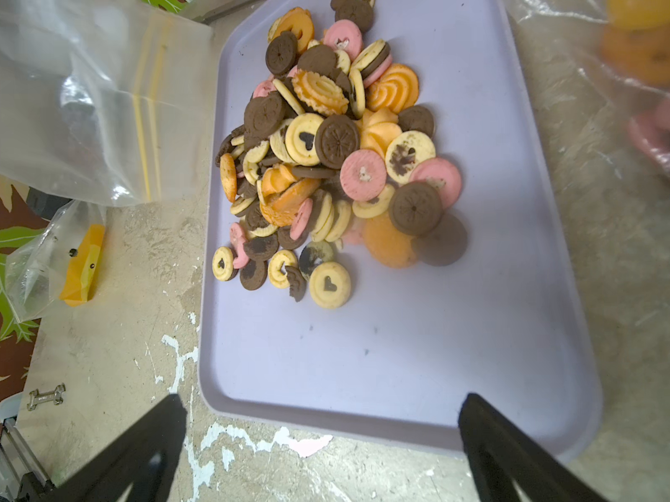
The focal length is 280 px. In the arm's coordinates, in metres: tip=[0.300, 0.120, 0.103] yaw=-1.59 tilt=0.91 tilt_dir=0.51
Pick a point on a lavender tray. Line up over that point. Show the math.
Lavender tray: at (400, 347)
Spot straight below the gripper: (405, 380)
Gap right in the image ≈ -0.001 m
Gap up in the image ≈ 0.018 m
Image right, in the arm's axes = (cos(yaw), sin(yaw)) = (cos(-1.59), sin(-1.59)) = (-0.019, -1.000)
Image up, in the arm's axes = (-sin(yaw), cos(yaw)) = (1.000, -0.019)
Move = gap right * image right + gap up * image up = -0.001 * (-0.019, -1.000) + 0.018 * (1.000, -0.019) = (0.018, 0.001) m
Target = tip + move = (0.300, 0.120) + (0.018, 0.001) = (0.318, 0.121) m
Length of the move = sqrt(0.018^2 + 0.001^2) = 0.018 m
Lined up before the move (within 0.02 m)? 0.018 < 0.02, so yes
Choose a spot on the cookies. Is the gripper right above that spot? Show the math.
Cookies: at (333, 152)
Spot straight below the gripper: (405, 380)
Gap right in the image ≈ -0.023 m
Gap up in the image ≈ 0.130 m
Image right, in the arm's axes = (cos(yaw), sin(yaw)) = (cos(-1.59), sin(-1.59)) = (-0.019, -1.000)
Image up, in the arm's axes = (-sin(yaw), cos(yaw)) = (1.000, -0.019)
Move = gap right * image right + gap up * image up = -0.023 * (-0.019, -1.000) + 0.130 * (1.000, -0.019) = (0.130, 0.021) m
Target = tip + move = (0.300, 0.120) + (0.130, 0.021) = (0.430, 0.141) m
Length of the move = sqrt(0.130^2 + 0.021^2) = 0.132 m
Lined up (within 0.02 m)? 0.132 >= 0.02, so no
